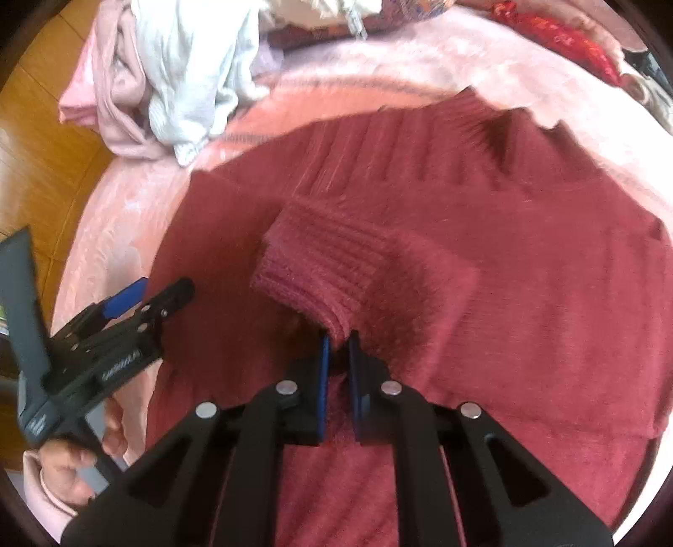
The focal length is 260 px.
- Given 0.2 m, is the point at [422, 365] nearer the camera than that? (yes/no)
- yes
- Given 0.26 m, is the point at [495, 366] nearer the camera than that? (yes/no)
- yes
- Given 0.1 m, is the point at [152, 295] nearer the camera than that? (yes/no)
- no
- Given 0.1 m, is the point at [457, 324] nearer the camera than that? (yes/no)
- no
